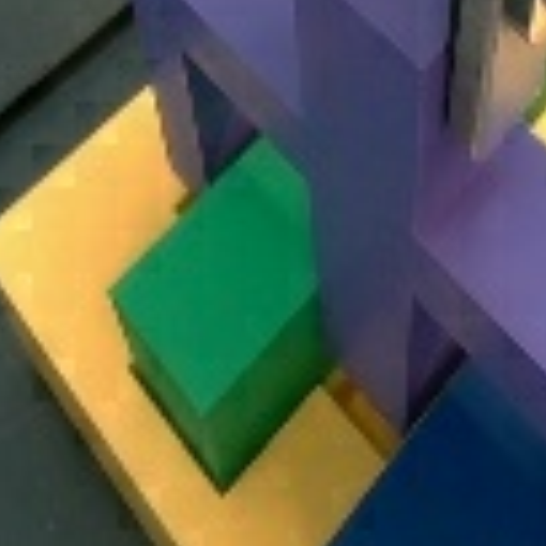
need distance the spot at column 500, row 275 to the spot at column 195, row 222
Use m. Digits only. -> 0.089
Tell me if the spot at column 77, row 404 is beyond 0.1m from the camera. (Y/N) -> Y
I need the actual distance from the spot at column 377, row 173 to the spot at column 77, row 404, not the on-screen one. Use m. Digits only. -> 0.115
Between the spot at column 473, row 115 and the spot at column 430, row 291, what's closest to the camera? -> spot at column 473, row 115
distance camera the spot at column 195, row 222
Use m. Digits only. -> 0.212
What's the distance to the spot at column 377, row 173 from the camera position, in m? Digits only. -> 0.152
Say the depth of the spot at column 318, row 216. Use m. Digits only. -> 0.181
